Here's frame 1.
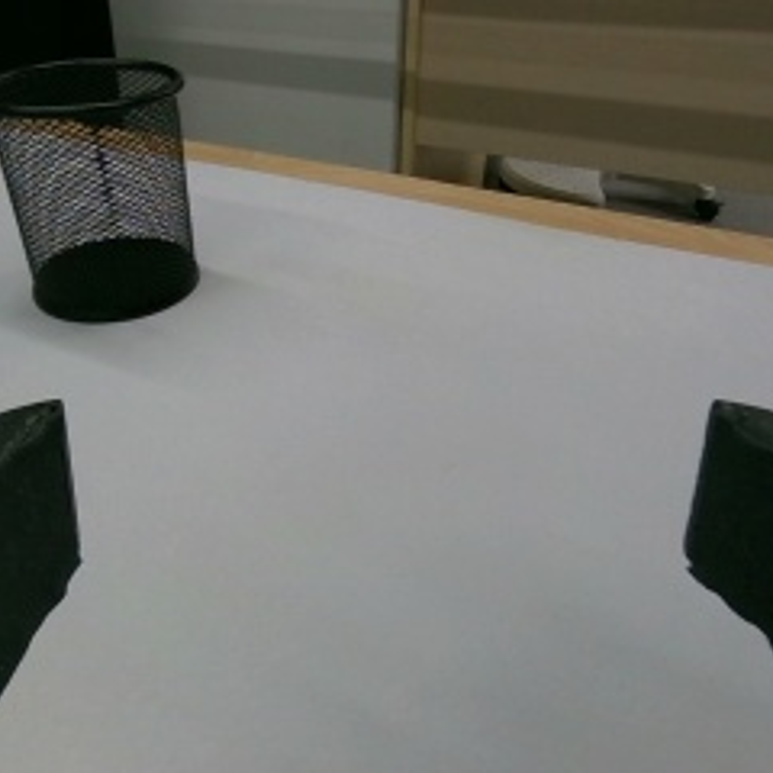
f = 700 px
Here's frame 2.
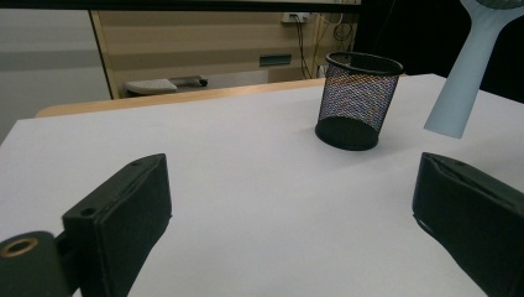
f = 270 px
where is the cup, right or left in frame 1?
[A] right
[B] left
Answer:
B
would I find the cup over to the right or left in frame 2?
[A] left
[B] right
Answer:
B
